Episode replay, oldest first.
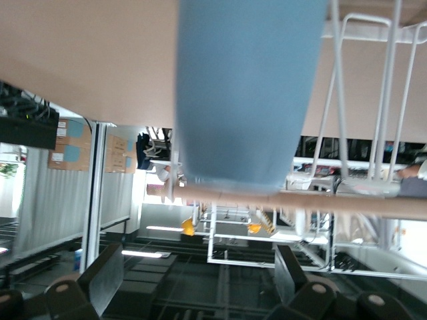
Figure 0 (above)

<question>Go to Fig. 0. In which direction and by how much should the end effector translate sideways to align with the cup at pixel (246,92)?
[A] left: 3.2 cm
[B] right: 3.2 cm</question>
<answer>[B] right: 3.2 cm</answer>
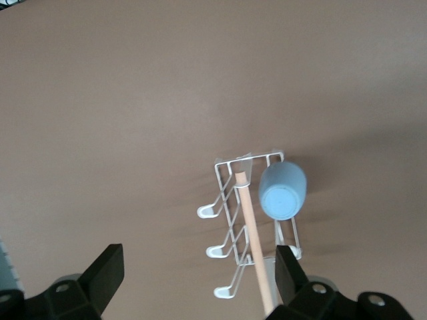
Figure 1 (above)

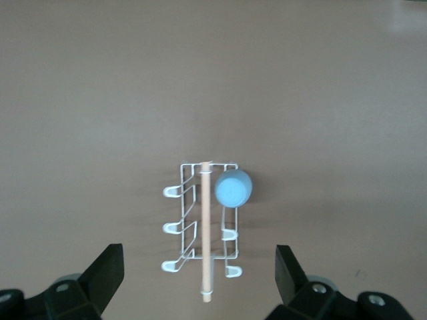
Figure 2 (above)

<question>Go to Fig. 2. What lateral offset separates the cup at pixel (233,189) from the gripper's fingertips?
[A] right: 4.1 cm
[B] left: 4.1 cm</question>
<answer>[A] right: 4.1 cm</answer>
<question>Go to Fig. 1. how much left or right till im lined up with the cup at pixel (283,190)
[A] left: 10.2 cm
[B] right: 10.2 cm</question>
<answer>[B] right: 10.2 cm</answer>
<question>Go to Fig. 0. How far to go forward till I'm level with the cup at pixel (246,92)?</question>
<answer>2.3 cm.</answer>
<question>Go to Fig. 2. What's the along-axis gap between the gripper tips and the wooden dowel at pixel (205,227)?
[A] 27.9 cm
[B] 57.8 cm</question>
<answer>[A] 27.9 cm</answer>
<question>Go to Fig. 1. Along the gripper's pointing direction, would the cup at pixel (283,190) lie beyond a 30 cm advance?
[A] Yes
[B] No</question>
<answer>[B] No</answer>
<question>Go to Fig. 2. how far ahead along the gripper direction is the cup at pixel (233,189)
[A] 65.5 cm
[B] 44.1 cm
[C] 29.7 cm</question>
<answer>[C] 29.7 cm</answer>
